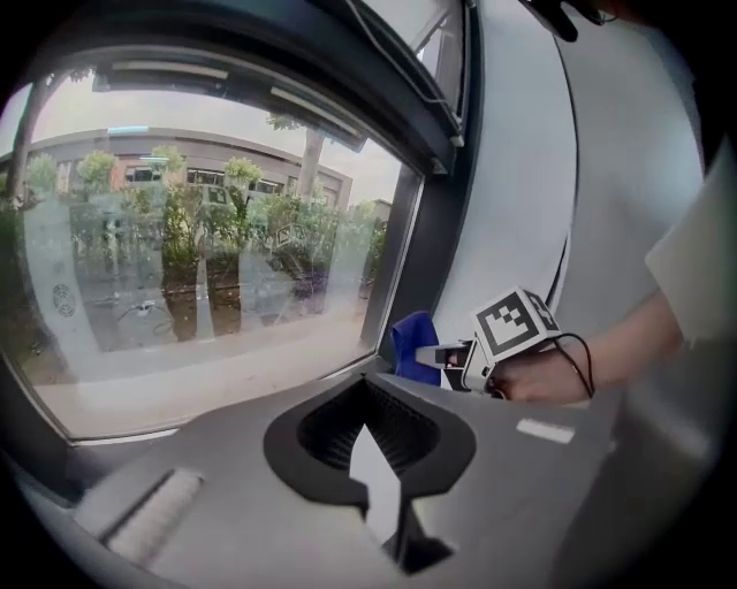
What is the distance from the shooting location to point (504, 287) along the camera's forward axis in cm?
33.3

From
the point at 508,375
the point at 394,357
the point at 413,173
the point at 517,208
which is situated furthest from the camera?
the point at 394,357

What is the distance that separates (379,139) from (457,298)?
0.403m

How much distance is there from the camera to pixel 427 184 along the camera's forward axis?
39.4 cm

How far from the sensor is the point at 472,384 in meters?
0.164

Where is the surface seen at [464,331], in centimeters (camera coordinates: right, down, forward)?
(25.6, 10.3, 40.8)

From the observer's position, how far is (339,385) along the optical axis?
90 millimetres

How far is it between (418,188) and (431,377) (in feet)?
1.453

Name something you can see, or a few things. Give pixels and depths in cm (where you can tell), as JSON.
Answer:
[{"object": "glass", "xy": [207, 288]}, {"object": "cloth", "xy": [413, 342], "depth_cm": 26.5}]

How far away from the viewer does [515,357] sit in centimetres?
13.9

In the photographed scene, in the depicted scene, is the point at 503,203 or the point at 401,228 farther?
the point at 401,228

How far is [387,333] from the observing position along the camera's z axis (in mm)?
539

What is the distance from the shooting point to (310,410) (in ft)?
0.211

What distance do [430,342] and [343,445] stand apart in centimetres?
22.0

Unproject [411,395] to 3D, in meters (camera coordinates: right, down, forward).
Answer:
(0.023, 0.050, 0.076)

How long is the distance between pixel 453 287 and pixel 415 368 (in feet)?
0.859

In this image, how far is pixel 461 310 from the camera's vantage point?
41.1 centimetres

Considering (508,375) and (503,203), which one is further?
(503,203)
